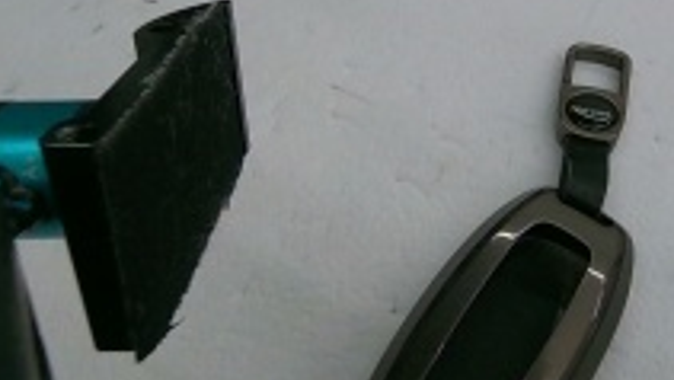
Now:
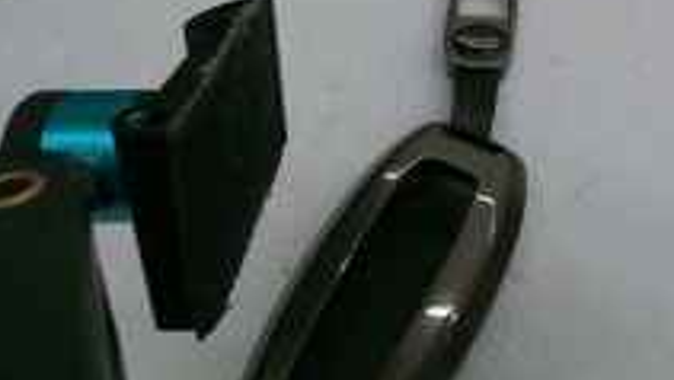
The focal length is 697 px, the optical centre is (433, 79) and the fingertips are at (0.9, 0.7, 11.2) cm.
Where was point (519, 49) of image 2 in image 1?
[628, 124]
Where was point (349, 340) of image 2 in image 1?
out of view
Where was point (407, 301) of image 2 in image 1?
[518, 360]
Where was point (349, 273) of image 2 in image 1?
[465, 323]
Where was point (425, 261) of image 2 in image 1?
[534, 323]
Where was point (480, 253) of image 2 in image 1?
[589, 323]
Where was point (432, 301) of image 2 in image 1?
[542, 363]
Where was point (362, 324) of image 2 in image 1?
[474, 375]
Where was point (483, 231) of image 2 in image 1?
[592, 302]
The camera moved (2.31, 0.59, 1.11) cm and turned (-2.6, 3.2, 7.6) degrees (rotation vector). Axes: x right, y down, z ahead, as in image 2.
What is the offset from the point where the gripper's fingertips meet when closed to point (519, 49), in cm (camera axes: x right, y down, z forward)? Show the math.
In image 1: (628, 124)
Lens distortion: small
With the camera's turn undone = (628, 124) rotated by (2.6, -3.2, -7.6) degrees = (589, 69)
Disparity in x = 589 - 519 = 70 px
Pixels from centre = 589 - 433 = 156 px
Depth = (focal length × move right - pixels from centre × move ahead) / disparity = (697 × 2.31 - 156 × 1.11) / 70 = (1610.07 - 173.16) / 70 = 1436.91 / 70 = 20.5 cm
Right of the camera = (x - centre x) × depth / focal length = (519 - 433) × 20.5 / 697 = 2.5 cm
Down from the camera = (y - centre y) × depth / focal length = (49 - 79) × 20.5 / 697 = -0.9 cm
From the fingertips = (right, down, depth) - fingertips = (2.5, -0.9, 20.5) - (0.9, 0.7, 11.2) = (1.6, -1.6, 9.3) cm
Between the fingers? no
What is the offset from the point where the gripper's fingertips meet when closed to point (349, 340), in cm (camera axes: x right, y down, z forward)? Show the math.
In image 1: out of view, so can't triangulate
Depth by eye ≈ 14.3 cm
Right of the camera = (x - centre x) × depth / focal length = (349 - 433) × 14.3 / 697 = -1.7 cm
Down from the camera = (y - centre y) × depth / focal length = (340 - 79) × 14.3 / 697 = 5.4 cm
From the fingertips = (right, down, depth) - fingertips = (-1.7, 5.4, 14.3) - (0.9, 0.7, 11.2) = (-2.6, 4.7, 3.1) cm
Between the fingers? no
